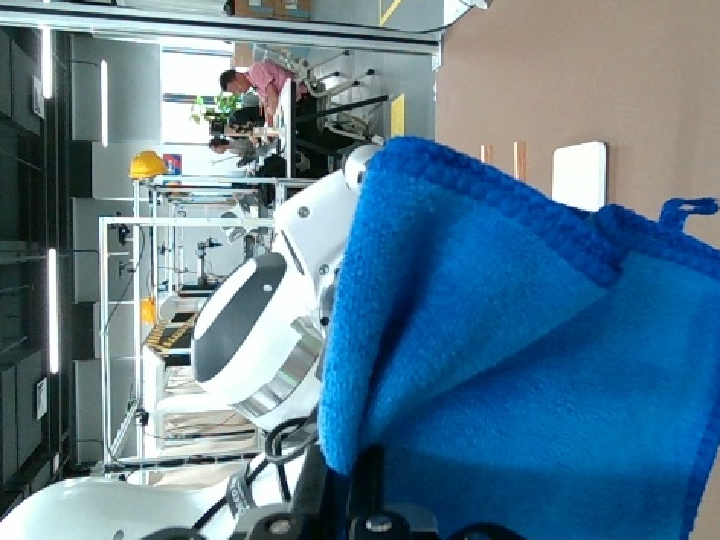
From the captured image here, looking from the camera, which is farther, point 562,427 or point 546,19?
point 546,19

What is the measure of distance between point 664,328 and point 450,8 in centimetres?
120.3

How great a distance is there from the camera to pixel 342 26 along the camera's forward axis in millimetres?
1224

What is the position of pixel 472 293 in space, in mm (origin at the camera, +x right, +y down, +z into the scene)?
(29, 6, 150)

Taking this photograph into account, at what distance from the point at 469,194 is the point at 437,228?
0.038 ft

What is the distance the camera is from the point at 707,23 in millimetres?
573

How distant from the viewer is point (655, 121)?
646mm

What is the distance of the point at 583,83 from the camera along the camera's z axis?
0.776m

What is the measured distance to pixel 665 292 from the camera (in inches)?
6.40

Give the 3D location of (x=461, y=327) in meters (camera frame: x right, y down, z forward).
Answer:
(0.026, 0.015, 0.151)

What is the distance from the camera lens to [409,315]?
151 millimetres

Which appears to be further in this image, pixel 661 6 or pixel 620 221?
pixel 661 6

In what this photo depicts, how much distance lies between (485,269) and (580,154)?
69.9 centimetres

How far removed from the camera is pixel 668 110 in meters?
0.625

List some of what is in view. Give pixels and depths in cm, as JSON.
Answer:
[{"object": "towel", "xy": [548, 385], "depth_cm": 16.2}]

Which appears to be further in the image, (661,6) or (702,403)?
(661,6)

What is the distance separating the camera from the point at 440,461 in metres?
0.160

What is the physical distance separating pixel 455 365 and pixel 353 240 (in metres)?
0.042
